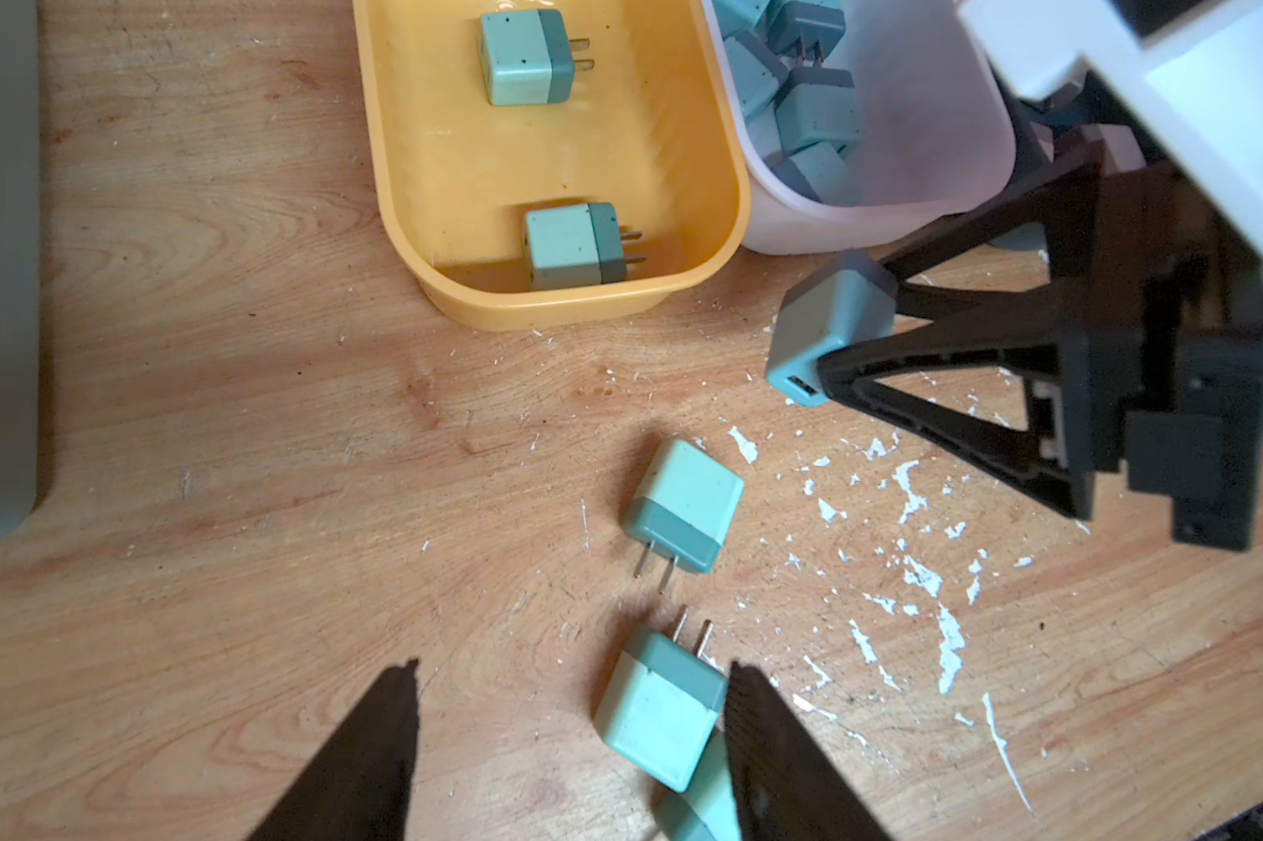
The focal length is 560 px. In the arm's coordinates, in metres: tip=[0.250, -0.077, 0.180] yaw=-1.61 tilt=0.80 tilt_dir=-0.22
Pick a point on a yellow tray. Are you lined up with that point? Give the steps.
Yellow tray: pixel (621, 148)
Where the gripper would land if it went straight down: (496, 615)
Error right in the image ≈ 0.063 m
Error up in the image ≈ 0.235 m
Image right, in the arm's axes = (cos(yaw), sin(yaw)) = (cos(-1.61), sin(-1.61)) = (-0.039, -0.999)
Image up, in the arm's axes = (-sin(yaw), cos(yaw)) = (0.999, -0.039)
Move = error right × image right + error up × image up = 0.063 × (-0.039, -0.999) + 0.235 × (0.999, -0.039) = (0.232, -0.072) m
Target = tip + move = (0.250, -0.077) + (0.232, -0.072) = (0.482, -0.149) m
Length of the move = √(0.232² + (-0.072)²) = 0.243 m
Lined up (within 0.02 m)? 0.243 ≥ 0.02, so no
